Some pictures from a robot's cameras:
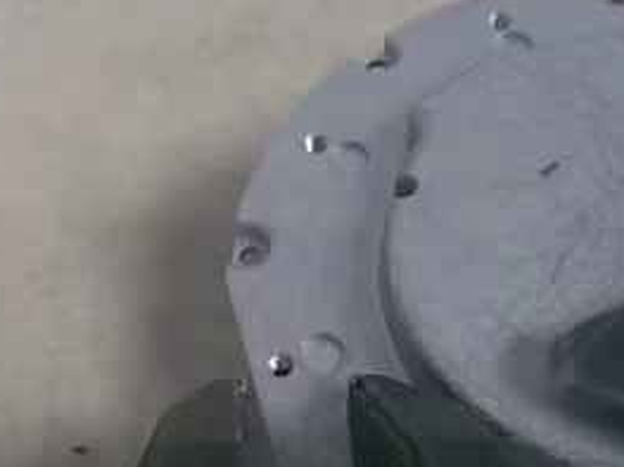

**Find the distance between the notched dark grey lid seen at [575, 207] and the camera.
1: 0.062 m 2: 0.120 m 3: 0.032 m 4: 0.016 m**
2

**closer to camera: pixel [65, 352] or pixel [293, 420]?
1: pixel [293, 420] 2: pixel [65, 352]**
1

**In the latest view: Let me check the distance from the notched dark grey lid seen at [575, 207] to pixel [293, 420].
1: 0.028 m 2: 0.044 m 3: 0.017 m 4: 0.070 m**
2

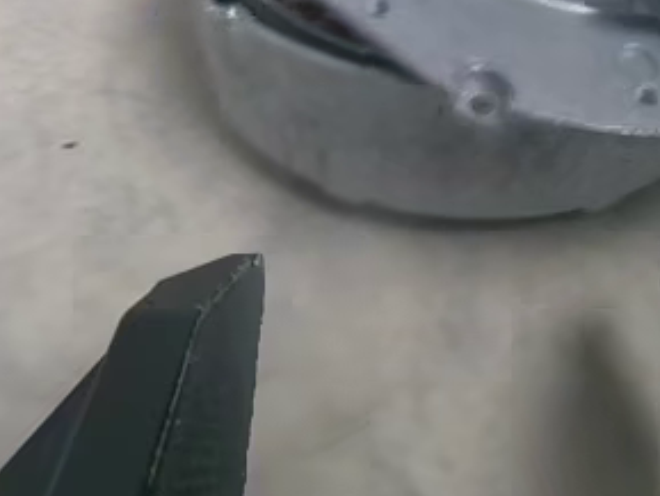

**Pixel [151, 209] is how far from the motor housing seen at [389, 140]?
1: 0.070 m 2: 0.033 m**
2

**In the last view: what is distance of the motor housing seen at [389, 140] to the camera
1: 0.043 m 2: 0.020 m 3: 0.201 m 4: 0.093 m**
4

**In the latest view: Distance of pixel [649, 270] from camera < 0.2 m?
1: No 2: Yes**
2

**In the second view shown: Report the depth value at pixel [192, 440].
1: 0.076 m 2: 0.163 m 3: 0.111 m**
1

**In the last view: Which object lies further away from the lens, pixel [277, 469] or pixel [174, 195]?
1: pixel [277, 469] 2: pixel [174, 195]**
2

